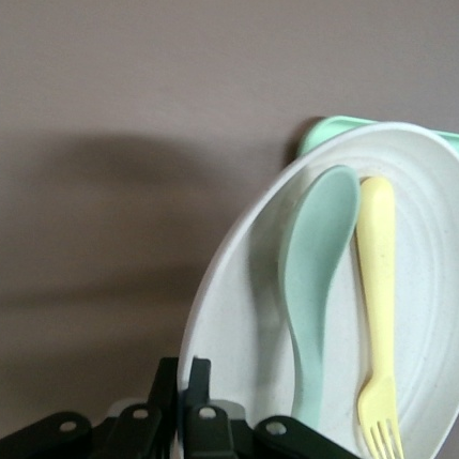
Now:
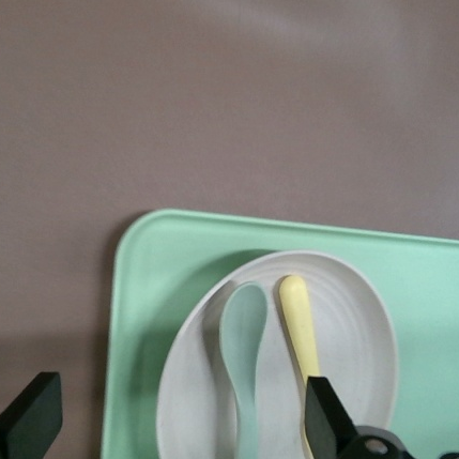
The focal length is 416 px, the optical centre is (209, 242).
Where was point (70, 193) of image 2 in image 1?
[268, 102]
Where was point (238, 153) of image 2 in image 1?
[381, 69]
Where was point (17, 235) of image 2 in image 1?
[234, 136]
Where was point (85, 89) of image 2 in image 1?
[282, 13]
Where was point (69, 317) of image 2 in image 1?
hidden
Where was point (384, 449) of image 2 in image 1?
on the gripper
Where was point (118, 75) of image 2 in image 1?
[305, 0]
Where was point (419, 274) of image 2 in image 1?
out of view
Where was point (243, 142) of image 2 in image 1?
[385, 60]
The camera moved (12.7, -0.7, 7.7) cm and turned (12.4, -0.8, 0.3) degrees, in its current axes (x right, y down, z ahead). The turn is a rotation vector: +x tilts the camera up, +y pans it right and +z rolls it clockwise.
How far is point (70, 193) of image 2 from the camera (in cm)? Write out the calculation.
Match in image 1: (268, 102)
Lens distortion: small
Without the rotation = (268, 102) rotated by (-12.4, 0.8, -0.3) degrees = (271, 196)
Disparity in x = 271 - 70 = 201 px
Pixels from centre = 271 - 209 = 62 px
Depth = (focal length * move right - pixels from centre * move ahead) / disparity = (416 * 12.7 - 62 * 7.7) / 201 = (5283.2 - 477.4) / 201 = 4805.8 / 201 = 23.9 cm
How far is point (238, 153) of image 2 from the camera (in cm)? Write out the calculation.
Match in image 1: (381, 69)
Lens distortion: small
Without the rotation = (381, 69) rotated by (-12.4, 0.8, -0.3) degrees = (376, 166)
Disparity in x = 376 - 238 = 138 px
Pixels from centre = 376 - 209 = 167 px
Depth = (focal length * move right - pixels from centre * move ahead) / disparity = (416 * 12.7 - 167 * 7.7) / 138 = (5283.2 - 1285.9) / 138 = 3997.3 / 138 = 29.0 cm
